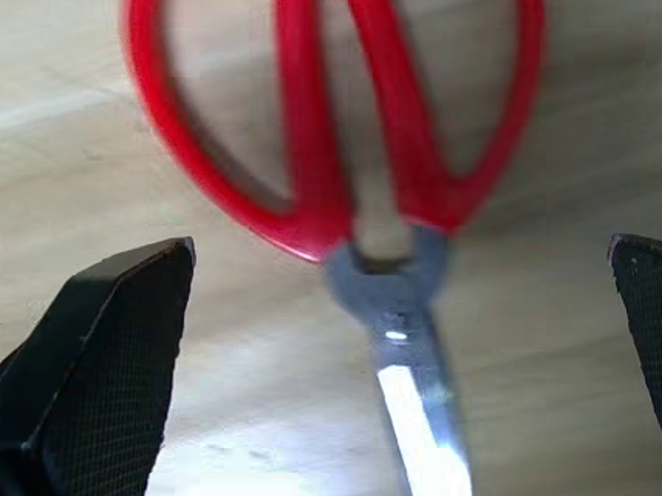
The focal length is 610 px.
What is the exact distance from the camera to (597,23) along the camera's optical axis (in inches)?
5.11

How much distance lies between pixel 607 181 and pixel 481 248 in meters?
0.031

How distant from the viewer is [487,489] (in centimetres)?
13.5

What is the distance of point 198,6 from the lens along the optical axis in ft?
0.456

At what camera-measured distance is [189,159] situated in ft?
0.451

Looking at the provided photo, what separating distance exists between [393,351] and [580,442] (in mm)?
44

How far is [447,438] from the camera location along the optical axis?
0.136 m

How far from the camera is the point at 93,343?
0.069 metres

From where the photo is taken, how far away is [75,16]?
0.142 meters

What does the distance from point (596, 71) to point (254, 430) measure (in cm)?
11.1

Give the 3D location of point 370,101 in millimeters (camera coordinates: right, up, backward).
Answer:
(9, 33, -136)

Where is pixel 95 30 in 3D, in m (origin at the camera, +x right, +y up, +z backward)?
(-0.056, 0.052, -0.141)

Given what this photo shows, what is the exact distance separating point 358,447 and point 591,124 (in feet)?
0.289

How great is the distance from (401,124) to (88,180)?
73 mm

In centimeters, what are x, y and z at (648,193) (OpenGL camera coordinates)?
(6.8, 1.2, -12.8)

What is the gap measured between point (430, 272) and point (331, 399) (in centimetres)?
3.6

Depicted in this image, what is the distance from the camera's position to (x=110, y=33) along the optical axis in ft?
0.463

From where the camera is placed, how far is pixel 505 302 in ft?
0.433
